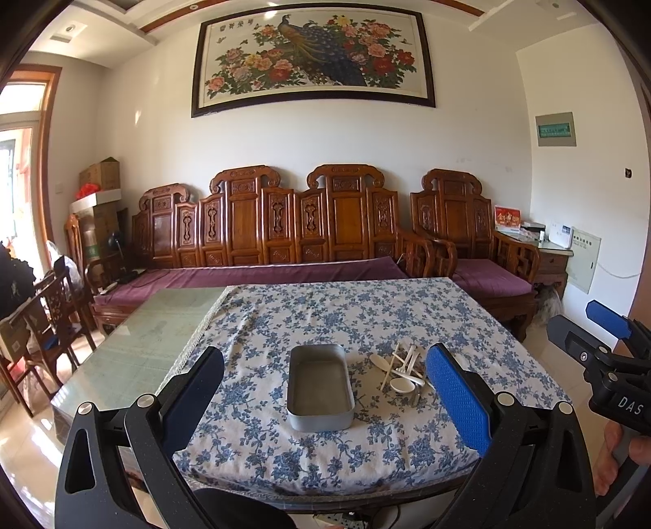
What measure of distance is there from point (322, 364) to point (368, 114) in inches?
64.68

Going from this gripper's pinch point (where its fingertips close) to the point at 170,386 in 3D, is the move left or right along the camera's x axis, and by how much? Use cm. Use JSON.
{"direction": "left", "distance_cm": 5.9}

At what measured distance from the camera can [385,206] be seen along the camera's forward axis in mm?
1623

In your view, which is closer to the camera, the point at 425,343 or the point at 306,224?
the point at 425,343

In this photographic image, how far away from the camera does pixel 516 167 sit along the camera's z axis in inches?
60.42

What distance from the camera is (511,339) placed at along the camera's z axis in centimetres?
59.3

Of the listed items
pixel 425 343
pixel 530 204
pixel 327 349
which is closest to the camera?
pixel 327 349

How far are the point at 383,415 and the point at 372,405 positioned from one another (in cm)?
3.4

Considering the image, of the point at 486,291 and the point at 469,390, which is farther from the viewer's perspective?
the point at 486,291

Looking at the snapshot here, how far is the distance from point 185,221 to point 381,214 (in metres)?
1.426

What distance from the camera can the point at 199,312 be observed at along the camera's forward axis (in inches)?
32.32

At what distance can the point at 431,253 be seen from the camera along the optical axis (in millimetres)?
1102

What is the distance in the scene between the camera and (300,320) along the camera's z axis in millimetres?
777

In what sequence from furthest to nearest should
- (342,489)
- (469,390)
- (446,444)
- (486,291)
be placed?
(486,291)
(446,444)
(342,489)
(469,390)

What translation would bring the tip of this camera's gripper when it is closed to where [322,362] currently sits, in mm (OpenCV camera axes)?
(-6, 173, 453)

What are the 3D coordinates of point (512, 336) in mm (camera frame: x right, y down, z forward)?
(581, 185, 603)

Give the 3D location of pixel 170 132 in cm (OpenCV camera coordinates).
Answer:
(-121.7, -113.1, 144.7)

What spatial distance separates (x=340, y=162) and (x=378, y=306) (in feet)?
3.821

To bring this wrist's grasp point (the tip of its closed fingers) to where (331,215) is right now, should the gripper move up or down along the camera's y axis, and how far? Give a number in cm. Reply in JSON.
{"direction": "up", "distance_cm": 44.0}

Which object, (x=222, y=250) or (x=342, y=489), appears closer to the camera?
(x=342, y=489)

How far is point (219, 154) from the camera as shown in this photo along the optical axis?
60.90 inches

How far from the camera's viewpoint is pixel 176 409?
0.223 feet

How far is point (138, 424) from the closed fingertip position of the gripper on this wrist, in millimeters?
99

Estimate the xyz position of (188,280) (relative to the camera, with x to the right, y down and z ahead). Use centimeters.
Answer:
(-86.4, 2.4, 142.5)

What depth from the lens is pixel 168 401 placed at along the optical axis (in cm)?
6.9

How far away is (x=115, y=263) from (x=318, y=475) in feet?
6.406

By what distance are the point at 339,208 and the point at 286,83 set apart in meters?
1.011
